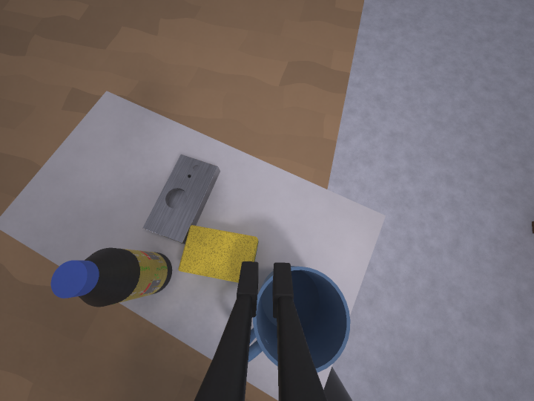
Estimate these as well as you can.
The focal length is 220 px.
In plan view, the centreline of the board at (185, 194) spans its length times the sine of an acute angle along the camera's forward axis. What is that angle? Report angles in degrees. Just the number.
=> 70
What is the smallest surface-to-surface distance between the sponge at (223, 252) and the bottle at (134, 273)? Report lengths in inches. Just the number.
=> 0.8
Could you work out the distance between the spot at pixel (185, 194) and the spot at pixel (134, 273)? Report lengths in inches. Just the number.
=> 5.4
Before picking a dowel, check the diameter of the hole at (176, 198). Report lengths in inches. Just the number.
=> 1.2
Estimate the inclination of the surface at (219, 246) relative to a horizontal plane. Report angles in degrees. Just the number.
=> 0
